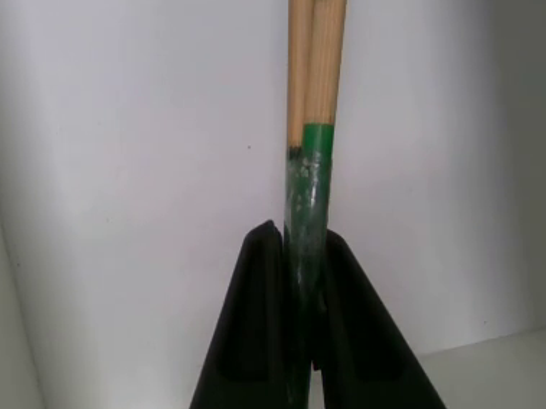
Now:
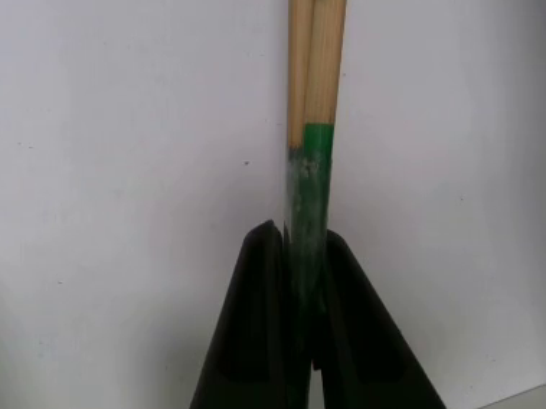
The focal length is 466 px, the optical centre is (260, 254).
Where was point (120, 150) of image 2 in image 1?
[162, 135]
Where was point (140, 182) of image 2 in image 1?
[174, 158]
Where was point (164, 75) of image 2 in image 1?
[198, 85]
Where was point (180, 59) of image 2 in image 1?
[210, 75]
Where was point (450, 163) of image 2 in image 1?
[403, 163]
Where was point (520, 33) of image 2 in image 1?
[460, 73]
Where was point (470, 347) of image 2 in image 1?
[415, 308]
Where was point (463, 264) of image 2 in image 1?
[411, 241]
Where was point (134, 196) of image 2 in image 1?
[169, 168]
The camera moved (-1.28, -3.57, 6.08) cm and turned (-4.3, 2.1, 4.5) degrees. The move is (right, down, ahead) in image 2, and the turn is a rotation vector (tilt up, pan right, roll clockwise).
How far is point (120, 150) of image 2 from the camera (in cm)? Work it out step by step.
Match in image 1: (162, 135)
Lens distortion: small
With the camera's turn undone = (162, 135) rotated by (4.3, -2.1, -4.5) degrees = (131, 105)
Disparity in y = 105 - 150 = -45 px
Pixels from centre = 105 - 254 = -149 px
Depth = (focal length × move down - pixels from centre × move ahead) / disparity = (466 × (-3.57) - (-149) × 6.08) / (-45) = (-1663.62 - (-905.92)) / (-45) = -757.7 / (-45) = 16.8 cm
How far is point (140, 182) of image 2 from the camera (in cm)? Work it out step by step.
Match in image 1: (174, 158)
Lens distortion: small
With the camera's turn undone = (174, 158) rotated by (4.3, -2.1, -4.5) degrees = (146, 128)
Disparity in y = 128 - 182 = -54 px
Pixels from centre = 128 - 254 = -126 px
Depth = (focal length × move down - pixels from centre × move ahead) / disparity = (466 × (-3.57) - (-126) × 6.08) / (-54) = (-1663.62 - (-766.08)) / (-54) = -897.54 / (-54) = 16.6 cm
